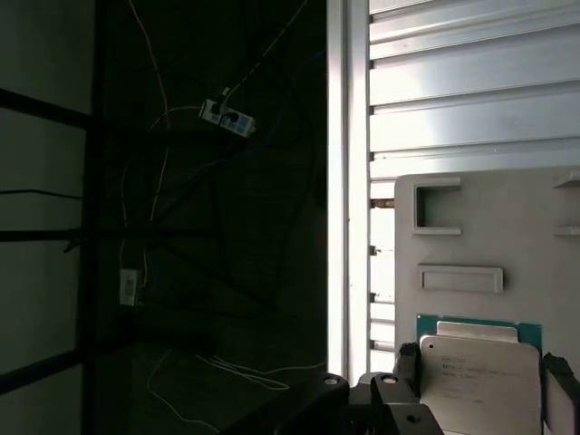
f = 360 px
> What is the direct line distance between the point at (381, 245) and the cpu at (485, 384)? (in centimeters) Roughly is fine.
13 centimeters.
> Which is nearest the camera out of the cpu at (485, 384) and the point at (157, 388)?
The cpu at (485, 384).
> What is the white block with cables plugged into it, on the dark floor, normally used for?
Supplying power to plugged-in devices
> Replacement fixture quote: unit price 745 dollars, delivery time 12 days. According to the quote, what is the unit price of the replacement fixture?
The unit price is 745 dollars.
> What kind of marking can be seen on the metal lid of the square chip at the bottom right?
It has several lines of small, faint printed text.
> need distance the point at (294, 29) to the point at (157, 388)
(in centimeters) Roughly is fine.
135 centimeters.
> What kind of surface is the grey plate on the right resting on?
A ridged, silvery metal surface
